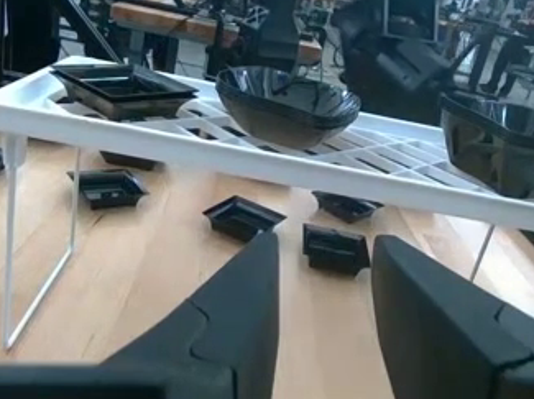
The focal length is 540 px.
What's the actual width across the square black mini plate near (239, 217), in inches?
approx. 2.2 inches
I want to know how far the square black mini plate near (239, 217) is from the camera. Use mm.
approx. 491 millimeters
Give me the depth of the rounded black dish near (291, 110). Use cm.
approx. 26.1 centimeters
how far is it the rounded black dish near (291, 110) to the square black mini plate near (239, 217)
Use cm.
approx. 24.2 centimeters
